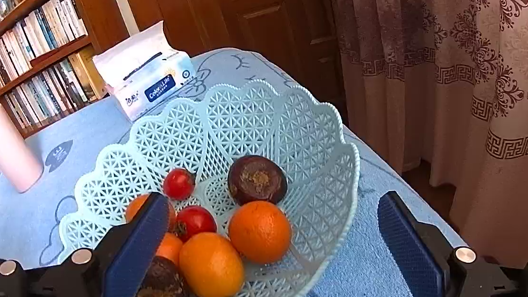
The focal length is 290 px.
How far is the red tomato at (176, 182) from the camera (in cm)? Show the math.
Physical size ≈ 2.5 cm
Edge pixels: (165, 176), (192, 192)
Size in pixels = √((192 - 165)² + (192 - 176)²) = 31 px
Distance = focal length × physical size / size in pixels = 290 × 2.5 / 31 = 23.4 cm
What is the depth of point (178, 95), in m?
0.407
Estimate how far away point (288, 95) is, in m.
0.226
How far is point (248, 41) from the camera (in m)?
1.145
